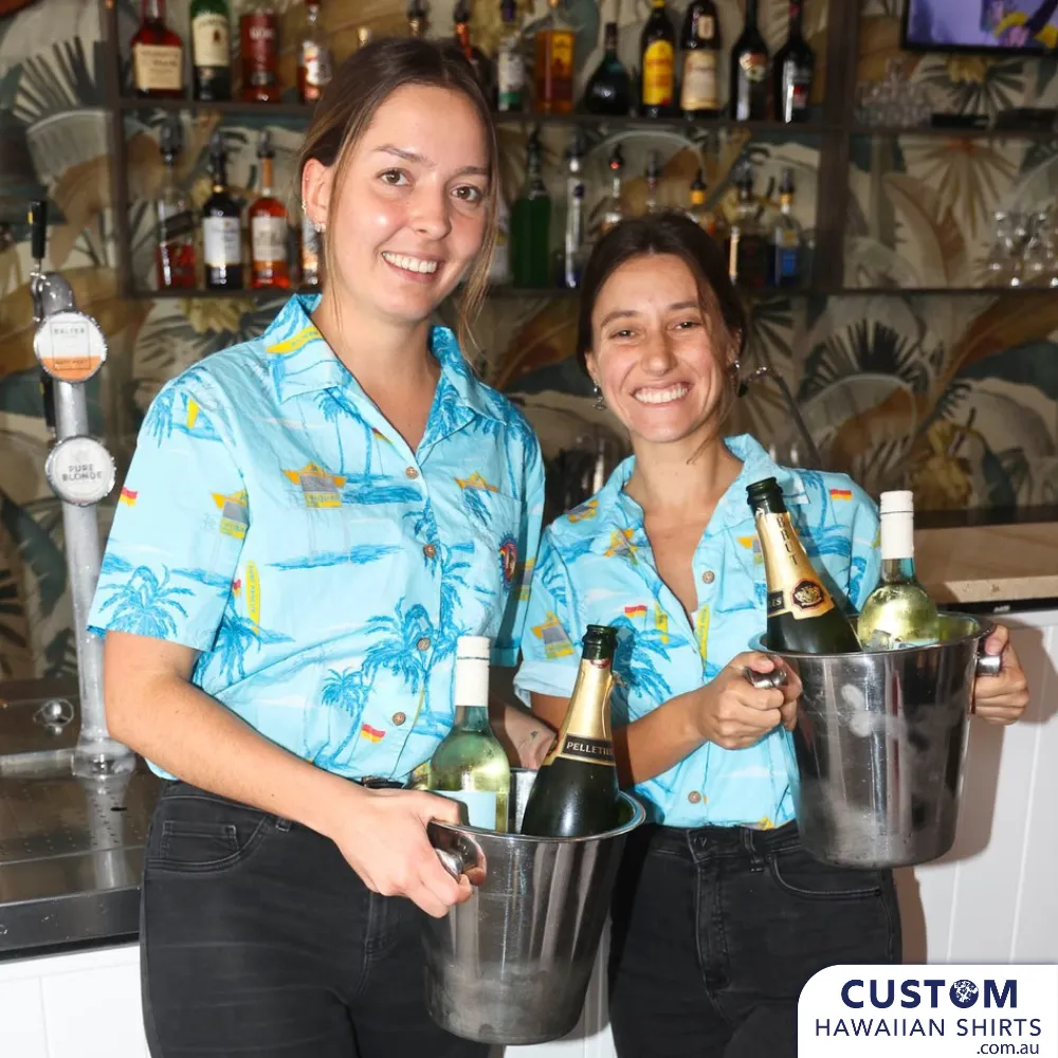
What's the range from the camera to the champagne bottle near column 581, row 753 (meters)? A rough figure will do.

approx. 1.9 meters

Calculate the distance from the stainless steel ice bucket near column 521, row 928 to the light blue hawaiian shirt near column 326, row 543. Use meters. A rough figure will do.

approx. 0.4 meters

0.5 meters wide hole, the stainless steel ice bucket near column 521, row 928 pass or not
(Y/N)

Y

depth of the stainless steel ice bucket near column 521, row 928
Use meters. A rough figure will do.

approx. 1.7 meters

